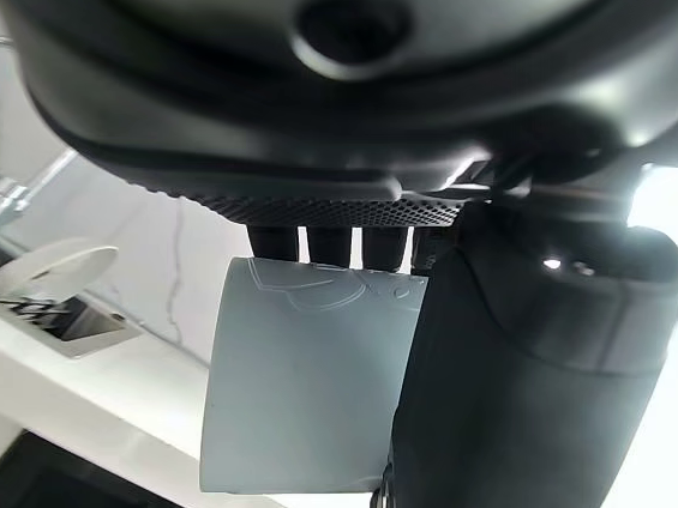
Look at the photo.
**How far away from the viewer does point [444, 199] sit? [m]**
0.077 m

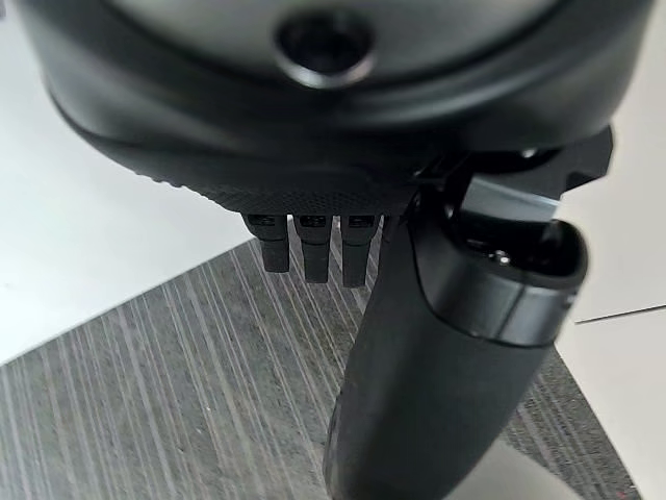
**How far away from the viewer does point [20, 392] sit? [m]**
0.655 m

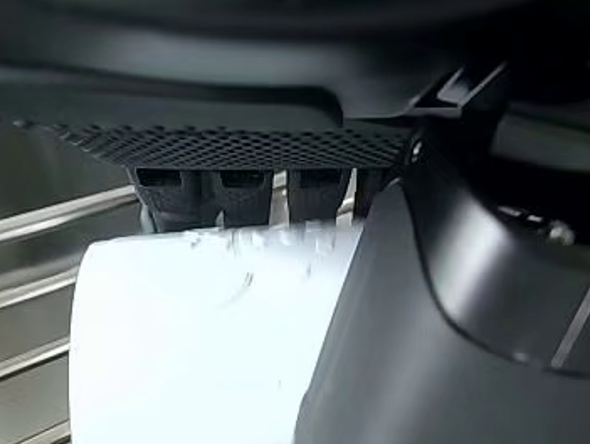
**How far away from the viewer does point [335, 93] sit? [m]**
0.064 m

